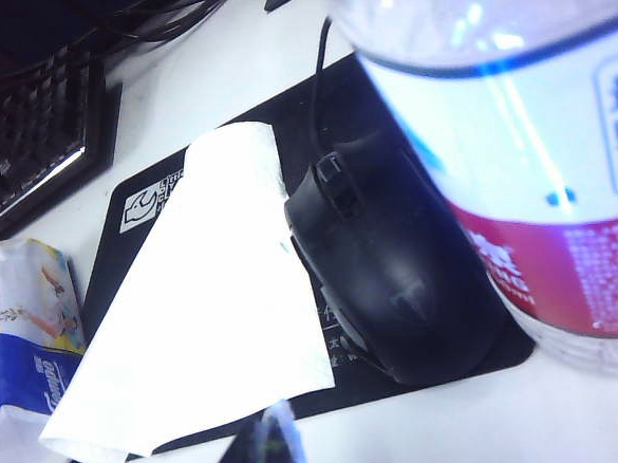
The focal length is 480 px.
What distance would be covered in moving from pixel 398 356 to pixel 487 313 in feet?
0.106

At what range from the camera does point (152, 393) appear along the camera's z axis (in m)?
0.231

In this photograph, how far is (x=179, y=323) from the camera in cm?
24.5

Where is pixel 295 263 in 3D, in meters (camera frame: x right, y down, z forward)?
(-0.007, 0.016, 0.230)

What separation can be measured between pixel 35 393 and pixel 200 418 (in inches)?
3.03

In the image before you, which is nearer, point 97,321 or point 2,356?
point 2,356

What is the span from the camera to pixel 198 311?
243 mm

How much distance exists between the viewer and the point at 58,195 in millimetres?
404

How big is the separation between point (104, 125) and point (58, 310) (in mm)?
226

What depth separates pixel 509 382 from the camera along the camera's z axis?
0.158m

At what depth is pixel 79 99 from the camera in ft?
1.301

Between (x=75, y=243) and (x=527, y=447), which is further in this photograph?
(x=75, y=243)

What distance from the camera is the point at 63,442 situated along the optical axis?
0.709ft

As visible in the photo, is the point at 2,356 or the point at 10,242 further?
the point at 10,242

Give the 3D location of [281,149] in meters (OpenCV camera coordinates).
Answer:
(-0.016, -0.049, 0.285)

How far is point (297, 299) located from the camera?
21.8 centimetres

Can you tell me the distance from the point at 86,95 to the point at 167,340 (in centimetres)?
25.5

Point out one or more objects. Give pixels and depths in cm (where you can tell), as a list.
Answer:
- mat (151, 207): 32.9 cm
- limp white tissue (200, 300): 24.6 cm
- labelled plastic bottle (510, 144)
- black mouse (395, 270): 15.1 cm
